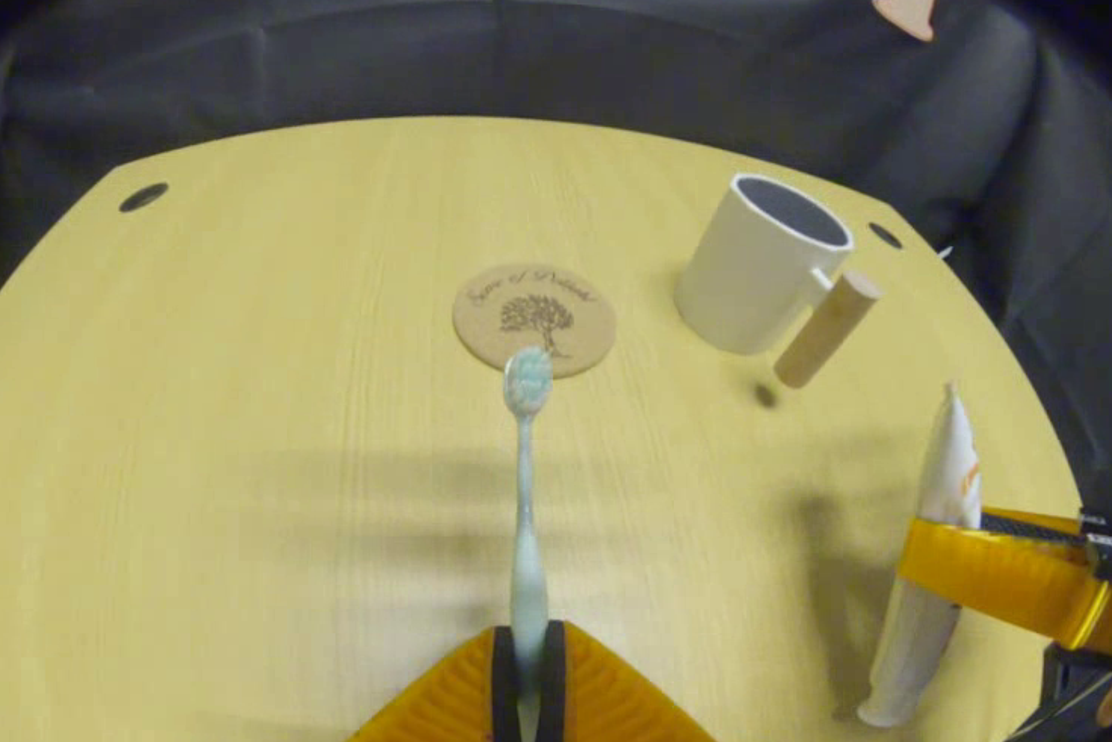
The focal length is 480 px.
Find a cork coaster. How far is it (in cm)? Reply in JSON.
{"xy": [525, 304], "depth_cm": 27.0}
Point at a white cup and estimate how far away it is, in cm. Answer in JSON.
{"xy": [774, 248], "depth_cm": 21.3}
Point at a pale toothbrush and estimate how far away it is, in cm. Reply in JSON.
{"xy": [525, 377], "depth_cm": 14.7}
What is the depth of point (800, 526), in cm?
22.7
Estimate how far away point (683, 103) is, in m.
0.48
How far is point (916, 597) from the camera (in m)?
0.14
